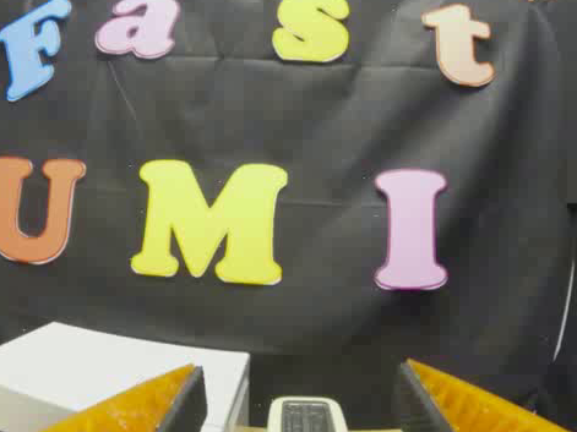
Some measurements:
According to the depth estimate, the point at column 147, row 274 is 89 cm from the camera.
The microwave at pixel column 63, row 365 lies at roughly 50 cm from the camera.
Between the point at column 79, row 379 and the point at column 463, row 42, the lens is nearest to the point at column 79, row 379.
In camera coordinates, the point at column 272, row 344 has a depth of 87 cm.
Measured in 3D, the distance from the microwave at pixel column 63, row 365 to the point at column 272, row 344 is 49 cm.
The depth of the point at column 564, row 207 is 81 cm.
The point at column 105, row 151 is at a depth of 88 cm.
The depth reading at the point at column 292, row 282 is 88 cm.
